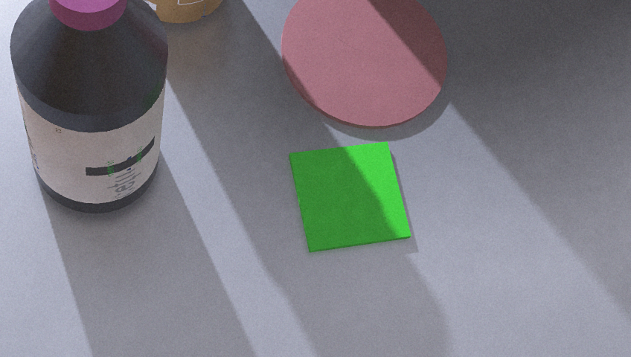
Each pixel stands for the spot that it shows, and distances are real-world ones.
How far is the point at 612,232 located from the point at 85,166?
0.979ft

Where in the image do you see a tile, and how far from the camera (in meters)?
[348,196], 0.528 meters

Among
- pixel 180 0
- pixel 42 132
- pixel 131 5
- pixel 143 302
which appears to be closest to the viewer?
pixel 131 5

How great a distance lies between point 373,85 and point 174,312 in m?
0.174

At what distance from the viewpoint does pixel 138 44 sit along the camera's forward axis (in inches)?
15.47

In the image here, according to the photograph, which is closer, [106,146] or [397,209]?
[106,146]

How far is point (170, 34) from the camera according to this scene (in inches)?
21.66

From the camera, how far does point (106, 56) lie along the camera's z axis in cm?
38.3

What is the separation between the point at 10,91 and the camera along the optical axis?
519 millimetres

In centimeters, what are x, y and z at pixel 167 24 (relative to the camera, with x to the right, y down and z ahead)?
(-8.4, -8.8, 55.2)

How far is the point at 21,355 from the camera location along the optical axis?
0.467m

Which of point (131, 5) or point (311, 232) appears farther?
point (311, 232)

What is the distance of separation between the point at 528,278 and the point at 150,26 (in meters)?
0.256

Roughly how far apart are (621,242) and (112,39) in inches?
12.61

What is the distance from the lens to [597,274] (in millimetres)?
542

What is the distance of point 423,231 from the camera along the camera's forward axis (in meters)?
0.532

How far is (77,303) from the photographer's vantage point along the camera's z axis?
0.482 m

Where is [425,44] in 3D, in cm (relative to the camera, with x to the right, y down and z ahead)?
(6.6, -8.0, 57.5)
